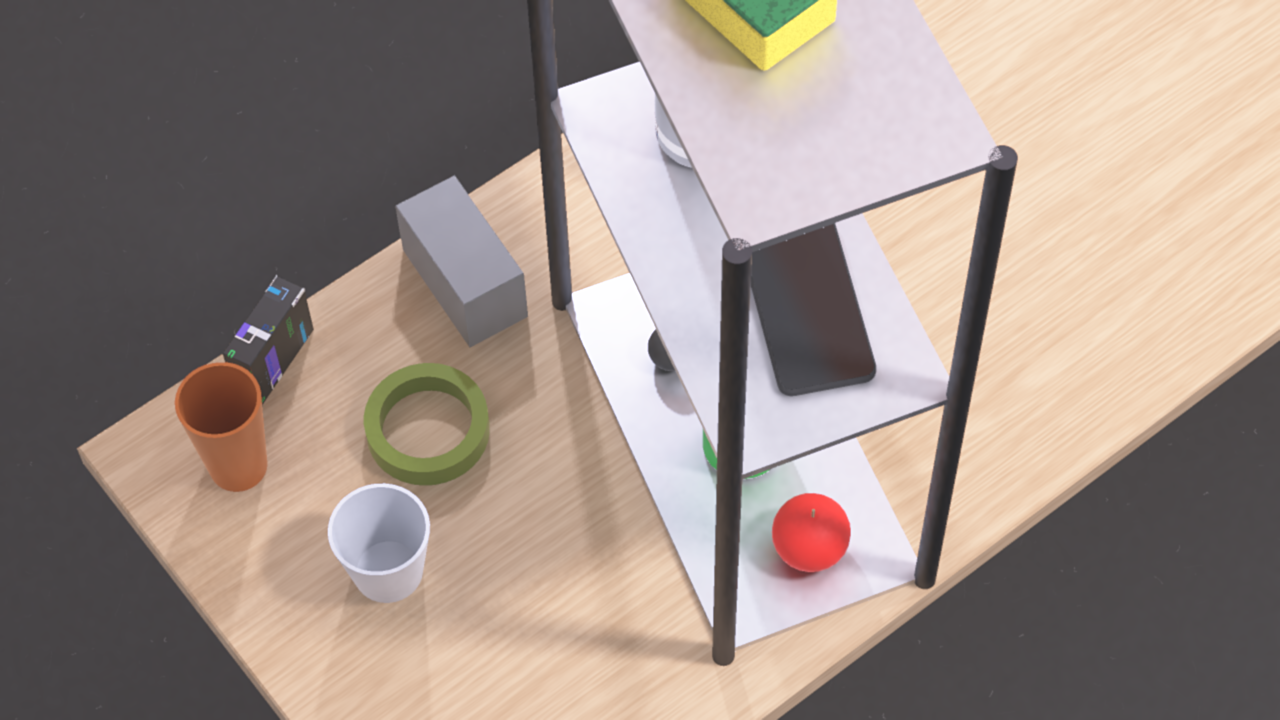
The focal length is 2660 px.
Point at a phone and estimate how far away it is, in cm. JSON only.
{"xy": [811, 314], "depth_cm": 188.7}
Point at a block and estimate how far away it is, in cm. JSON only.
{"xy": [462, 261], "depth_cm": 219.7}
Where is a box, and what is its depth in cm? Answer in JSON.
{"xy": [272, 334], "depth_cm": 216.8}
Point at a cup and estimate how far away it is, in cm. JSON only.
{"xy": [222, 412], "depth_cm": 215.4}
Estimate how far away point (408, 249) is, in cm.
226.4
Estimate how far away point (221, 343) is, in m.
2.96
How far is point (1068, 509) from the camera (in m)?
2.84
